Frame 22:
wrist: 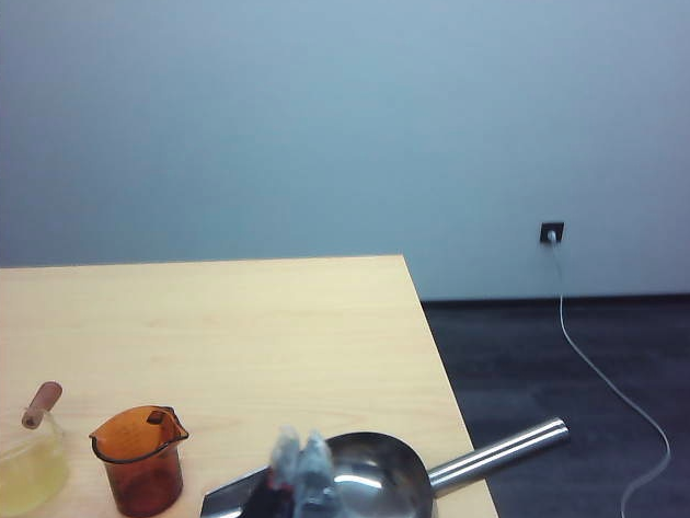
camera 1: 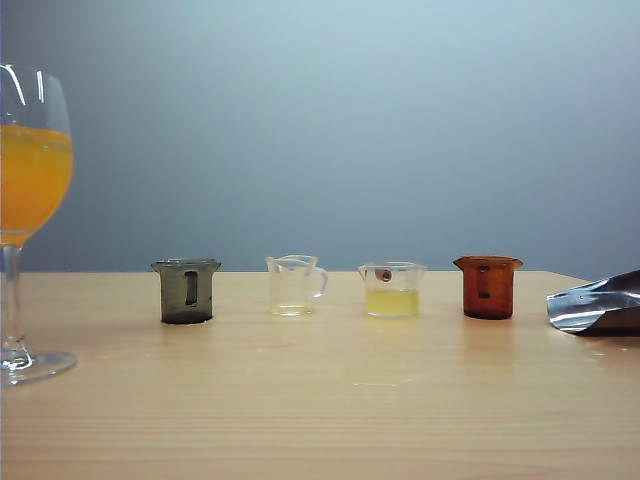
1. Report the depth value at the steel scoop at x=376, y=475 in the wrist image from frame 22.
0.37 meters
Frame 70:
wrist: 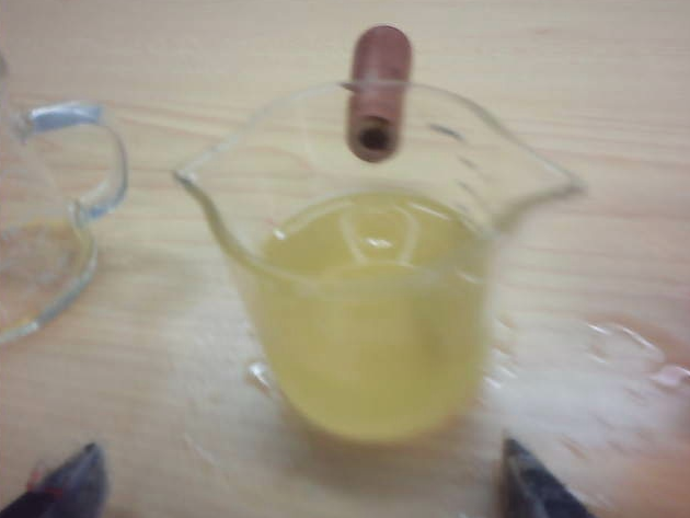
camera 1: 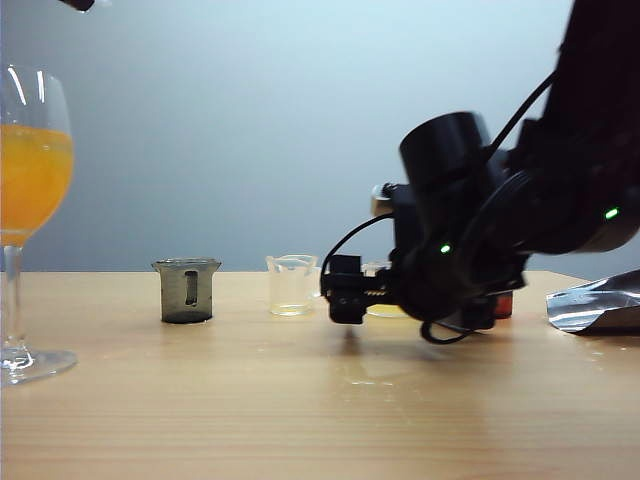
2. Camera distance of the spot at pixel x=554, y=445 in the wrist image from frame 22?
0.34 meters
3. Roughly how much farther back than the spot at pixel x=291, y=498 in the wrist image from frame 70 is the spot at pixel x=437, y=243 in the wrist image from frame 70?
0.04 meters
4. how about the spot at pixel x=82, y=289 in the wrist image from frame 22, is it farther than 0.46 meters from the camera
yes
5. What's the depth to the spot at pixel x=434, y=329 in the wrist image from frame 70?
0.12 meters
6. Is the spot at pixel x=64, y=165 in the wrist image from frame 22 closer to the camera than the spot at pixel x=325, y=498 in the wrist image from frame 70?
no
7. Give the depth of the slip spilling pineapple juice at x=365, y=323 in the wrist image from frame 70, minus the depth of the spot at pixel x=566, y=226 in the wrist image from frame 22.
-1.94 meters
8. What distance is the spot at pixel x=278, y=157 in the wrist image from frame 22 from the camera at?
1.85 meters
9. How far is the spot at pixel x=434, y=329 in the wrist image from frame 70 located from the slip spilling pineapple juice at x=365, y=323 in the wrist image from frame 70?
0.02 meters
